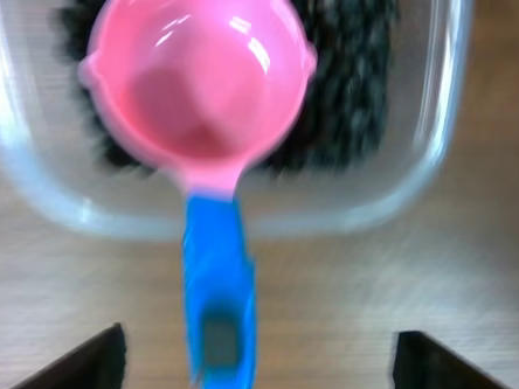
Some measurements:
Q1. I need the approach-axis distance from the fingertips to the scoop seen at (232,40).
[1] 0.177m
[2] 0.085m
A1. [2] 0.085m

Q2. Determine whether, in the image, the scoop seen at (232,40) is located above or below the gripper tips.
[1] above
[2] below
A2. [1] above

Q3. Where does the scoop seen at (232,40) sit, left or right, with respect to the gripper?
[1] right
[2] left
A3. [2] left

